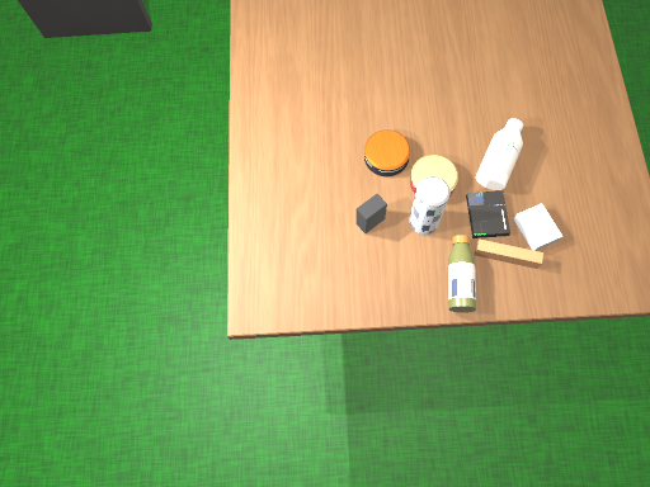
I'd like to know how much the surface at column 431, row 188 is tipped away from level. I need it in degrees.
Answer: 0 deg
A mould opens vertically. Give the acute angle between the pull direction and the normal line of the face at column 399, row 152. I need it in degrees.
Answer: 1 deg
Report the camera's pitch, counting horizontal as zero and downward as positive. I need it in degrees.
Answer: 70 deg
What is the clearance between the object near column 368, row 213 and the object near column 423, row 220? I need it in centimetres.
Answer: 4.4 centimeters
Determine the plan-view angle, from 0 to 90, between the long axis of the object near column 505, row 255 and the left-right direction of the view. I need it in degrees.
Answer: 14 deg
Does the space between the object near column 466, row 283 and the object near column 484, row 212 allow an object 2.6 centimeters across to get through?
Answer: no
